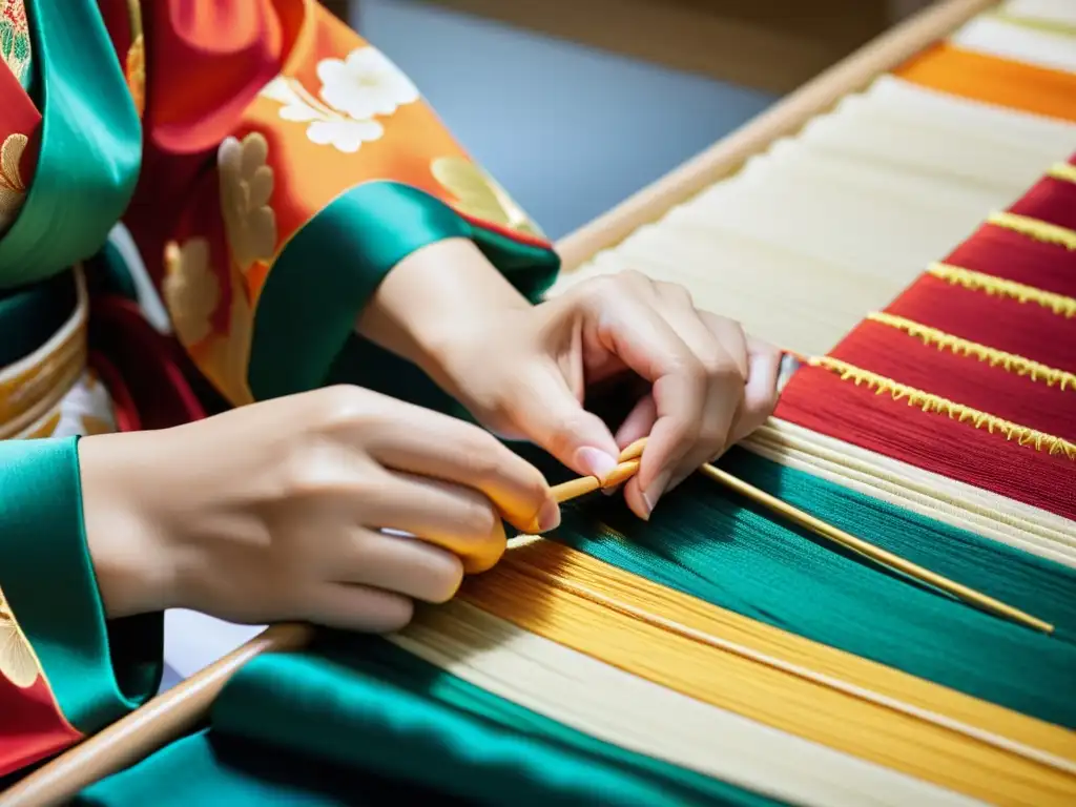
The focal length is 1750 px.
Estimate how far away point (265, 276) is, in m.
0.683
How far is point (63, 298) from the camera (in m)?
0.682
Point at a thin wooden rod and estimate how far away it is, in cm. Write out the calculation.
Location: (853, 545)
Edges: (629, 447), (1051, 632)
Size in pixels = sqrt((1051 - 629)^2 + (632 - 447)^2) = 461 px
True size ≈ 15.0 cm
Distance = focal length * true size / size in pixels = 1750 * 15.0 / 461 = 56.9 cm
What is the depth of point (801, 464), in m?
0.612
